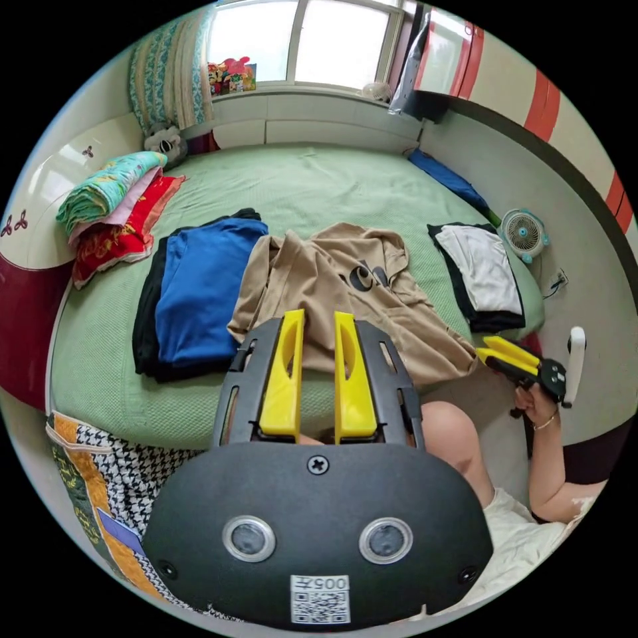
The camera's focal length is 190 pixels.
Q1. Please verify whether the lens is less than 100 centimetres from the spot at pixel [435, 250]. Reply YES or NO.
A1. YES

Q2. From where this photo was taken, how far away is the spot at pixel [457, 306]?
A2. ~41.1 centimetres

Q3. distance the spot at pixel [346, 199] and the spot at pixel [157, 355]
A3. ~71.2 centimetres

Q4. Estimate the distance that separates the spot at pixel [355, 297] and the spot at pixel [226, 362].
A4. ~28.4 centimetres

